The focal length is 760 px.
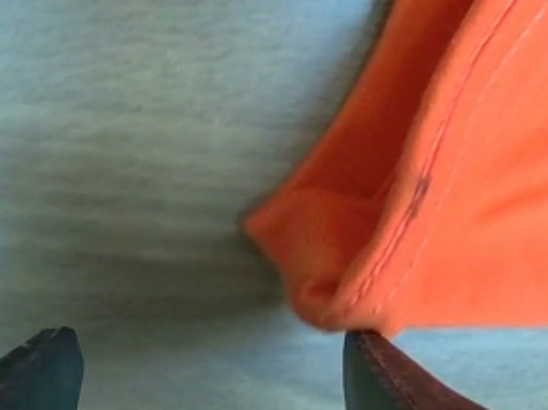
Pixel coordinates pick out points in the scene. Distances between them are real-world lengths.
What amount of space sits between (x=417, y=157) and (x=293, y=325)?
0.152 ft

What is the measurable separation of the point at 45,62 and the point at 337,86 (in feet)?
0.18

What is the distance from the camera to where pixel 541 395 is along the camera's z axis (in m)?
0.18

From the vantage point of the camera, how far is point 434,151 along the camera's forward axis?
15.0 cm

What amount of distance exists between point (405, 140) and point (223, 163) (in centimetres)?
3.6

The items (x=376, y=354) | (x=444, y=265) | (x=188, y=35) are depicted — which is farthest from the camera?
(x=444, y=265)

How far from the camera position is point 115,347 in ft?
0.52

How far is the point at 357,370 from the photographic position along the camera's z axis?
132 mm

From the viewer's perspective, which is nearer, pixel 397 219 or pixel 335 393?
pixel 397 219

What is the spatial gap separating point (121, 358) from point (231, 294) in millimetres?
28

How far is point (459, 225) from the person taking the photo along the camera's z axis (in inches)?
6.39

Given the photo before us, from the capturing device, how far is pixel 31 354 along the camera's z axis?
0.12 metres

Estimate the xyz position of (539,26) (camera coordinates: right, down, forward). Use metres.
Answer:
(0.051, -0.034, 0.151)

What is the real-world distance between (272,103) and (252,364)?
0.06 metres

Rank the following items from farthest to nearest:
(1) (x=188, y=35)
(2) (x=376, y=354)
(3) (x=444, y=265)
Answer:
(3) (x=444, y=265)
(1) (x=188, y=35)
(2) (x=376, y=354)

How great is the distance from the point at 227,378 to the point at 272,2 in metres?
0.08

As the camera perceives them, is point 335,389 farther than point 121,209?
Yes

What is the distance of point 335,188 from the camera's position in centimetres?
15.4

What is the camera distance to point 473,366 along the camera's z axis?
179 mm

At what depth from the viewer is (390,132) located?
0.500 ft

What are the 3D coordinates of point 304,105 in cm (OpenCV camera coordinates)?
(0.6, -2.0, 15.3)

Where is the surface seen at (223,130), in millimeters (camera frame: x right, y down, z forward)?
(-10, -15, 151)
